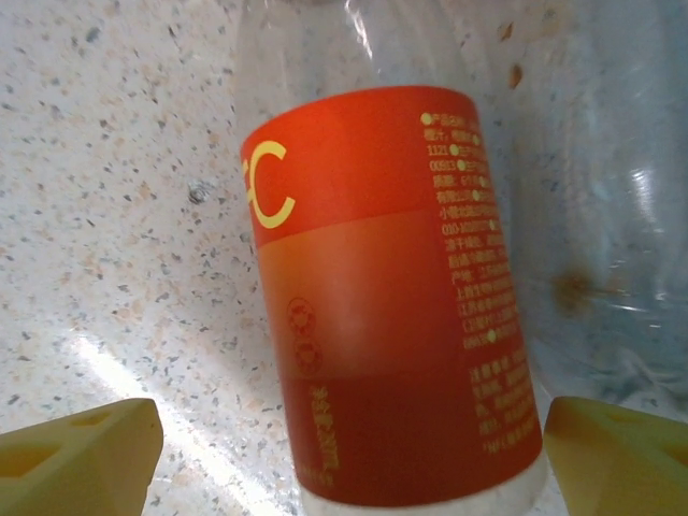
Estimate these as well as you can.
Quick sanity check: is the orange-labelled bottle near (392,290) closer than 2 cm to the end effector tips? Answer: No
